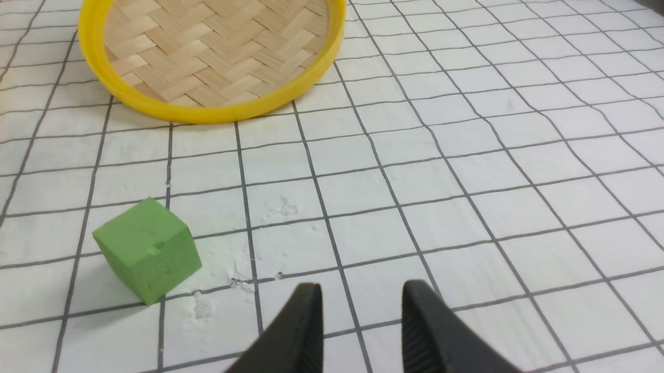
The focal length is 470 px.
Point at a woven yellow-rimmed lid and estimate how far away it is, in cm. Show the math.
Location: (207, 52)
Edge pixels: (87, 61), (333, 61)
Size in pixels = 333 - 87 = 246 px
Real size: about 19.5 cm
Distance from the camera = focal length * real size / size in pixels = 470 * 19.5 / 246 = 37.3 cm
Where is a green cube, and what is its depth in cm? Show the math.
Location: (148, 248)
Edge pixels: (125, 211), (175, 286)
Size in pixels = sqrt((175 - 125)^2 + (286 - 211)^2) = 90 px
Real size: about 4.7 cm
Distance from the camera = focal length * real size / size in pixels = 470 * 4.7 / 90 = 24.5 cm
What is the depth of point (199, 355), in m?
0.23
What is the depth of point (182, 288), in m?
0.25
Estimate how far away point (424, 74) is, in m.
0.43
